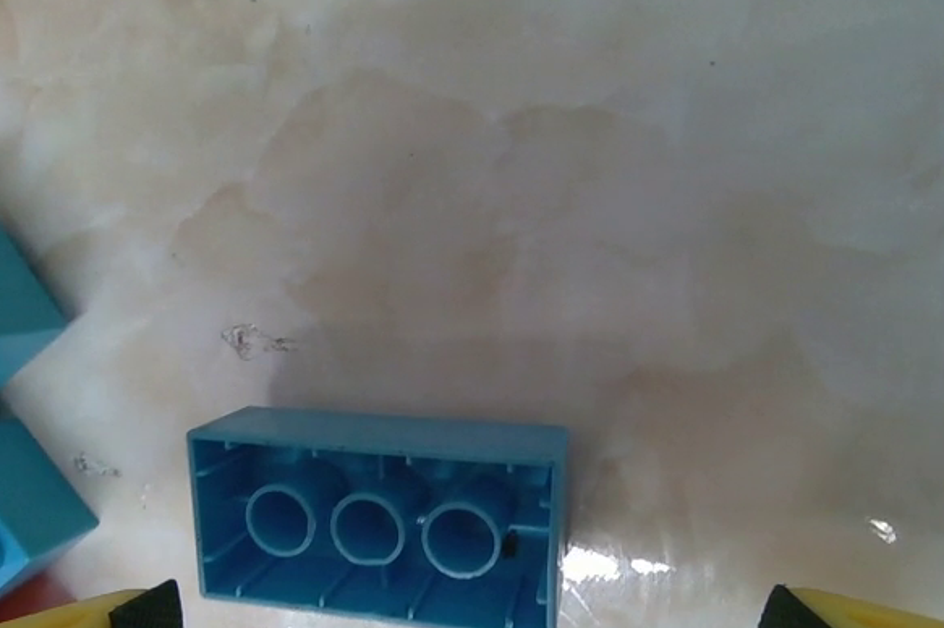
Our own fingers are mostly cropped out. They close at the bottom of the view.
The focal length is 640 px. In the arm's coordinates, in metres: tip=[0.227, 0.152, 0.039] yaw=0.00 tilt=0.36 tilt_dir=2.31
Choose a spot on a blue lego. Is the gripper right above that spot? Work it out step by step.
Blue lego: at (415, 520)
Going straight down, the gripper lands at: (487, 577)
Error right in the image ≈ -0.014 m
Error up in the image ≈ 0.007 m
Image right, in the arm's axes = (cos(yaw), sin(yaw)) = (cos(0.00), sin(0.00)) = (1.000, 0.000)
Image up, in the arm's axes = (-sin(yaw), cos(yaw)) = (0.000, 1.000)
Move = error right * image right + error up * image up = -0.014 * (1.000, 0.000) + 0.007 * (0.000, 1.000) = (-0.014, 0.007) m
Target = tip + move = (0.227, 0.152) + (-0.014, 0.007) = (0.213, 0.159) m
Length of the move = sqrt((-0.014)^2 + 0.007^2) = 0.016 m
Lined up (within 0.02 m)? 0.016 < 0.02, so yes
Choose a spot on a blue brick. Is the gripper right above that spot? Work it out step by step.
Blue brick: at (15, 512)
Going straight down, the gripper lands at: (487, 577)
Error right in the image ≈ -0.101 m
Error up in the image ≈ 0.001 m
Image right, in the arm's axes = (cos(yaw), sin(yaw)) = (cos(0.00), sin(0.00)) = (1.000, 0.000)
Image up, in the arm's axes = (-sin(yaw), cos(yaw)) = (0.000, 1.000)
Move = error right * image right + error up * image up = -0.101 * (1.000, 0.000) + 0.001 * (0.000, 1.000) = (-0.101, 0.001) m
Target = tip + move = (0.227, 0.152) + (-0.101, 0.001) = (0.126, 0.153) m
Length of the move = sqrt((-0.101)^2 + 0.001^2) = 0.101 m
Lined up (within 0.02 m)? 0.101 >= 0.02, so no
